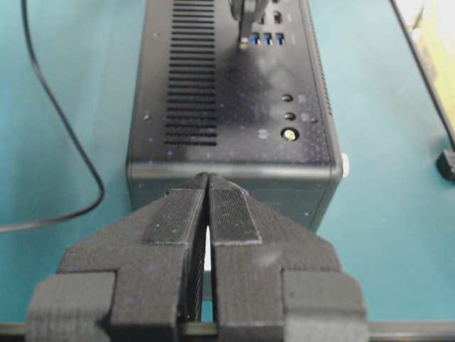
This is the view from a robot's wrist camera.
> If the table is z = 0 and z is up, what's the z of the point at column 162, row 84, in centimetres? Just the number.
18.8
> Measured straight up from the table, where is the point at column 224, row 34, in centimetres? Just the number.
19.0
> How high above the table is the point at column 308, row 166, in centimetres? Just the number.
18.6
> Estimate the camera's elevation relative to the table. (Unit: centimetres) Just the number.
38.3
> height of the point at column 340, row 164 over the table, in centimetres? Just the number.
18.6
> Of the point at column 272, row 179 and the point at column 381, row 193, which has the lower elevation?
point at column 381, row 193
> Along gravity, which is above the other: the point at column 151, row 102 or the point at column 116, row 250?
point at column 116, row 250
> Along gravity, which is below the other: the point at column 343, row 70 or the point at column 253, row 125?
point at column 343, row 70
